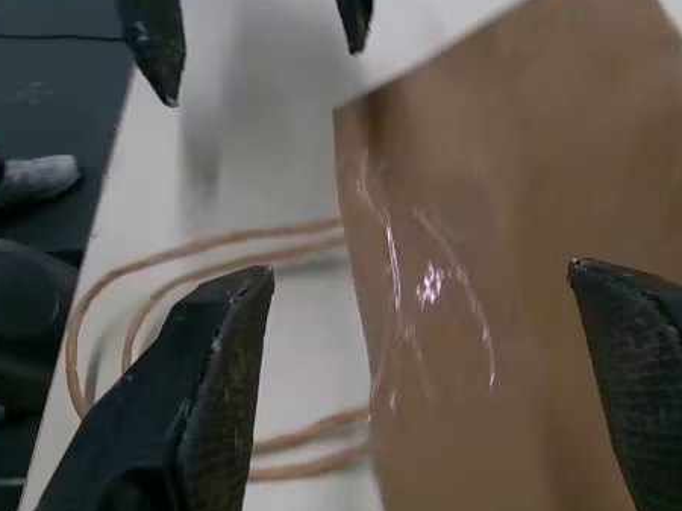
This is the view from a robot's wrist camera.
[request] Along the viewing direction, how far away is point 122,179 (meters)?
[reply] Roughly 0.257 m from the viewpoint.
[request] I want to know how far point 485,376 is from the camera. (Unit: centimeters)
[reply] Looks like 16.8 cm.
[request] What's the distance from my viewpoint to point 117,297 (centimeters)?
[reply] It's 22.5 cm away.
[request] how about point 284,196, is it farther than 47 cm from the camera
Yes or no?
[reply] no
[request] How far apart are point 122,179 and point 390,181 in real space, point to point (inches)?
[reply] Approximately 4.7 in.
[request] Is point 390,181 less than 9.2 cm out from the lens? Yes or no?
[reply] no
